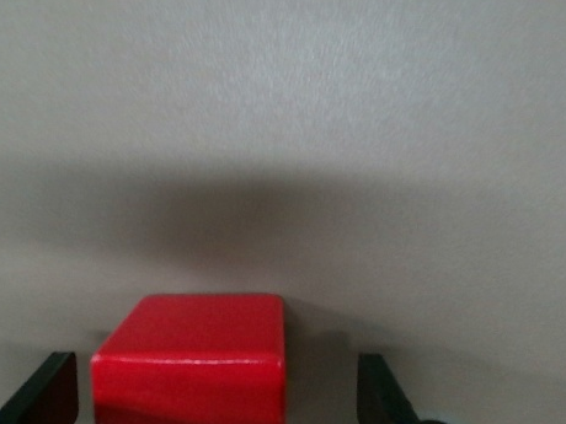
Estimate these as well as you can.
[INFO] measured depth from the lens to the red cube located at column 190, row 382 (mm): 123
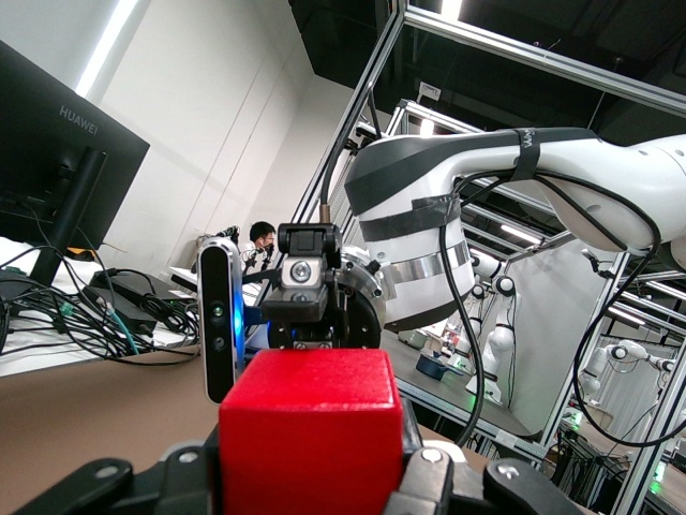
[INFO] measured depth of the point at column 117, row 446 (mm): 515
